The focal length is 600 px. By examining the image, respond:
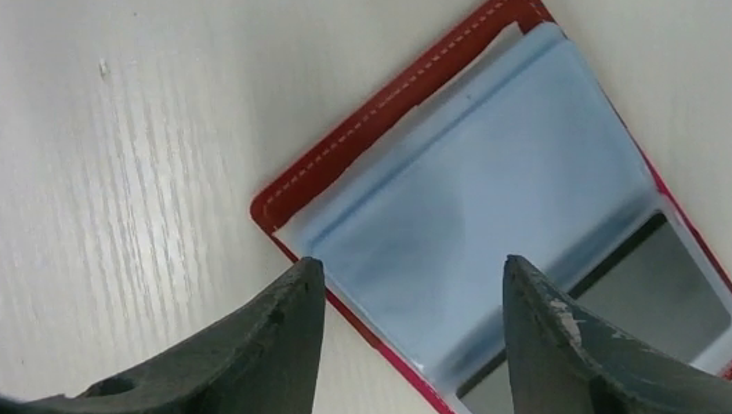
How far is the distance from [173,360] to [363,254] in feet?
0.32

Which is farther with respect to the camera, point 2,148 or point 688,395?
point 2,148

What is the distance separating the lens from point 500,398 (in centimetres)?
19.4

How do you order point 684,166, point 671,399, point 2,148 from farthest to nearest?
point 684,166, point 2,148, point 671,399

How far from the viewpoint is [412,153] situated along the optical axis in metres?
0.18

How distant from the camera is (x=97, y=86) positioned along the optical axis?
16.6cm

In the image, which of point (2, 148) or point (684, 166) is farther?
point (684, 166)

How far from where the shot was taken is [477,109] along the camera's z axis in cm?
17.6

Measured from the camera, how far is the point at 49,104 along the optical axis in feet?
0.54

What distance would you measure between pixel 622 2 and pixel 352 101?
0.09 m

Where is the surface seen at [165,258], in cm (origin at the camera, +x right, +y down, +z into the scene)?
(-5.7, 1.5, 17.7)

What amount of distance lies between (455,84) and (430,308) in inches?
2.73

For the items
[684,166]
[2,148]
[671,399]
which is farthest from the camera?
[684,166]

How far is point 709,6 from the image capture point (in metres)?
0.18

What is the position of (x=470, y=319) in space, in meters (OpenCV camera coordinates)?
(0.034, 0.036, 0.189)

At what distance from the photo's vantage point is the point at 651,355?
0.08m

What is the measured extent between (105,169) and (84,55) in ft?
0.10

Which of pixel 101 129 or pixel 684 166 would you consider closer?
pixel 101 129

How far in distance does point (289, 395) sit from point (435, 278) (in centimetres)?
8.6

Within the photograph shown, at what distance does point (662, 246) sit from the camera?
186 millimetres

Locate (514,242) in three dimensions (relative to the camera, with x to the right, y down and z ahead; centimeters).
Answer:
(4.7, 1.1, 18.5)

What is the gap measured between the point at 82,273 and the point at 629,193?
6.53 inches

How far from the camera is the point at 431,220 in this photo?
18.1 cm
